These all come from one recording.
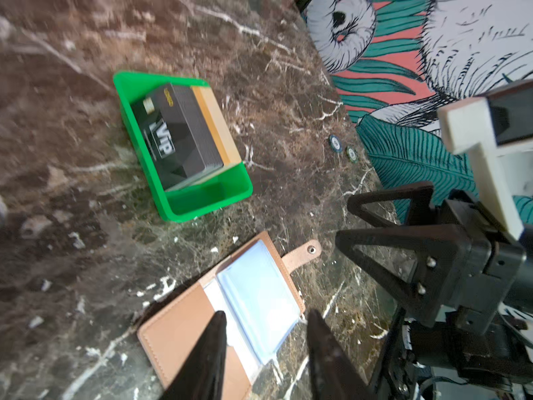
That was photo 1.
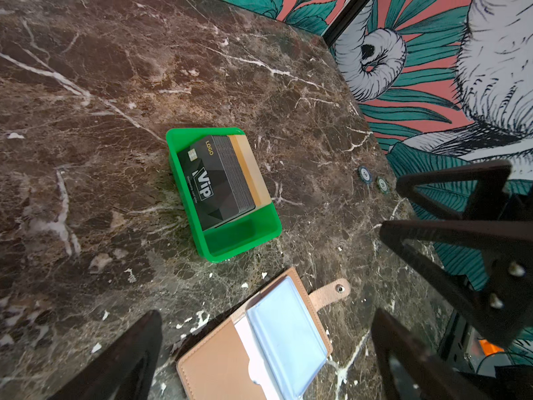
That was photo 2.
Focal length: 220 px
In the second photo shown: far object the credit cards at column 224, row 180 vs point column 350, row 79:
Point column 350, row 79
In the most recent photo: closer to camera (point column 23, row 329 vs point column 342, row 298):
Point column 23, row 329
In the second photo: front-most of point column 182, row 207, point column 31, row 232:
Point column 31, row 232
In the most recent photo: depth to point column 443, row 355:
40.3 centimetres
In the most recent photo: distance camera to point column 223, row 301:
23.4 centimetres
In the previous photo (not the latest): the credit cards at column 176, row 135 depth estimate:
20.3 centimetres
